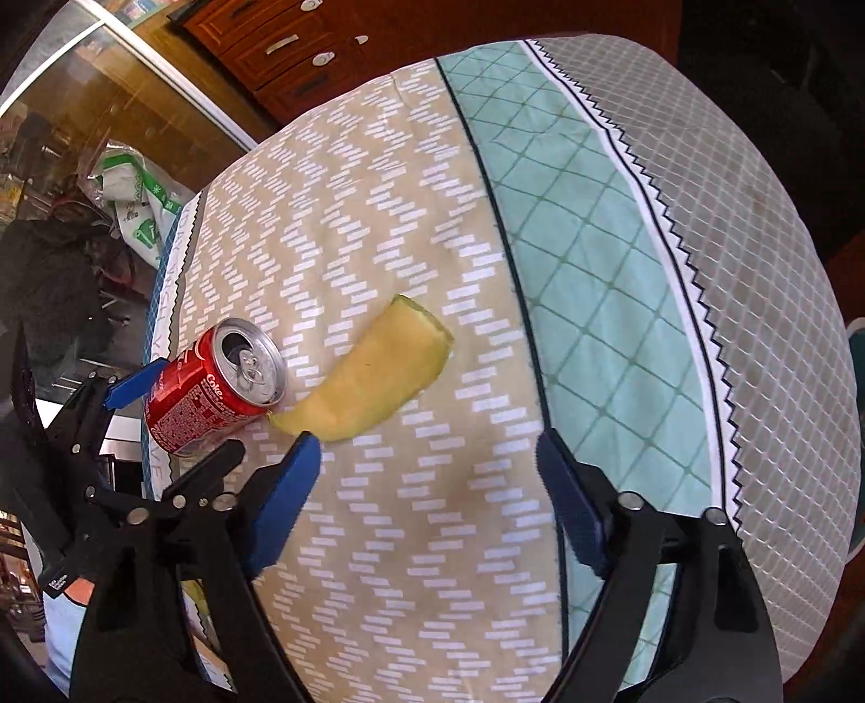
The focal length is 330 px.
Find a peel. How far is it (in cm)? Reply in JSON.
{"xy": [373, 372], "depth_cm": 15.6}
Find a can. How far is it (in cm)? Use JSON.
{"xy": [215, 387], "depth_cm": 14.0}
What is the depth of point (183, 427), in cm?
15.1
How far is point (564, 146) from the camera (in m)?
0.161
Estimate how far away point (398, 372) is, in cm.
15.4
